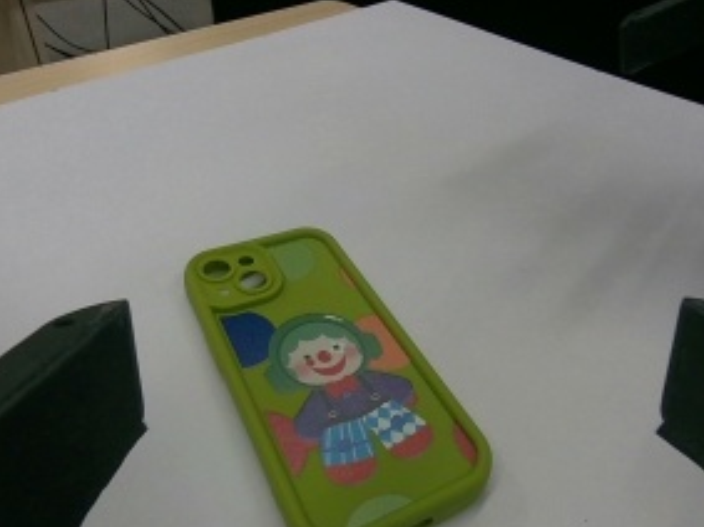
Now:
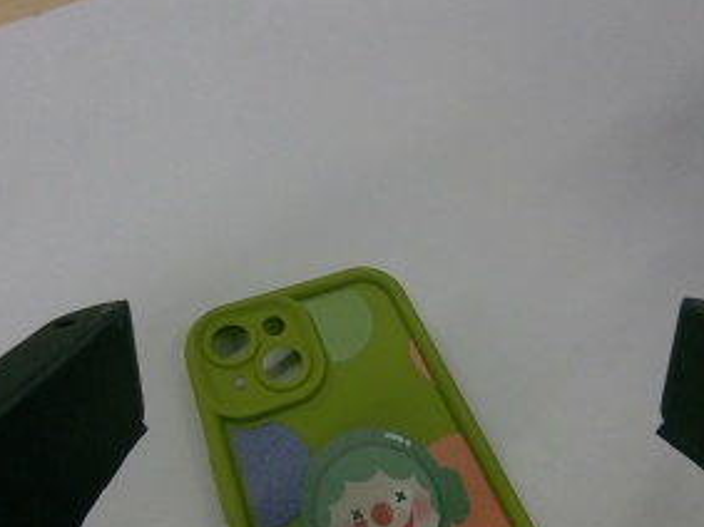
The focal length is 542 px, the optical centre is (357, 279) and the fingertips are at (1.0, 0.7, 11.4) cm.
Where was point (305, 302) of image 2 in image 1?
[268, 248]
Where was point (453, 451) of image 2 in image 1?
[372, 324]
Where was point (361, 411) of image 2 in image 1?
[309, 304]
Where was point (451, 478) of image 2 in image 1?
[370, 337]
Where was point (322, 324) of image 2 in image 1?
[280, 260]
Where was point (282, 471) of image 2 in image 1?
[255, 336]
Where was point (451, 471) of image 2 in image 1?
[370, 333]
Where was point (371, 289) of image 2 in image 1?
[313, 241]
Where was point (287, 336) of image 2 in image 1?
[255, 266]
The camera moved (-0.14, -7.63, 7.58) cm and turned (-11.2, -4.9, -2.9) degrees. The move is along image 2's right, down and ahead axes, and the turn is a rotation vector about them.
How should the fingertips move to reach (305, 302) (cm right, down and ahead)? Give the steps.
Same point in image 1: (268, 248)
Lens distortion: small
Corrected for the turn = (268, 248) rotated by (11.2, 4.9, 2.9) degrees = (318, 137)
Shift in y = 137 - 302 = -165 px
Pixels from centre = 137 - 279 = -142 px
Depth = (focal length × move down - pixels from centre × move ahead) / shift = (542 × (-7.63) - (-142) × 7.58) / (-165) = (-4135.46 - (-1076.36)) / (-165) = -3059.1 / (-165) = 18.5 cm
Right of the camera = (x - centre x) × depth / focal length = (305 - 357) × 18.5 / 542 = -1.8 cm
Down from the camera = (y - centre y) × depth / focal length = (302 - 279) × 18.5 / 542 = 0.8 cm
Offset = (right, down, depth) - fingertips = (-1.8, 0.8, 18.5) - (1.0, 0.7, 11.4) = (-2.8, 0.1, 7.1) cm
Would closing now pinch that exact spot? no
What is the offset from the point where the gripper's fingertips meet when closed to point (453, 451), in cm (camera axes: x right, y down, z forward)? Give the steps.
Same point in image 1: (372, 324)
Lens distortion: small
Corrected for the turn = (372, 324) rotated by (11.2, 4.9, 2.9) degrees = (419, 220)
Shift in y = 220 - 451 = -231 px
Pixels from centre = 220 - 279 = -59 px
Depth = (focal length × move down - pixels from centre × move ahead) / shift = (542 × (-7.63) - (-59) × 7.58) / (-231) = (-4135.46 - (-447.22)) / (-231) = -3688.24 / (-231) = 16.0 cm
Right of the camera = (x - centre x) × depth / focal length = (453 - 357) × 16.0 / 542 = 2.8 cm
Down from the camera = (y - centre y) × depth / focal length = (451 - 279) × 16.0 / 542 = 5.1 cm
Offset = (right, down, depth) - fingertips = (2.8, 5.1, 16.0) - (1.0, 0.7, 11.4) = (1.8, 4.4, 4.6) cm
Would closing now pinch that exact spot? no
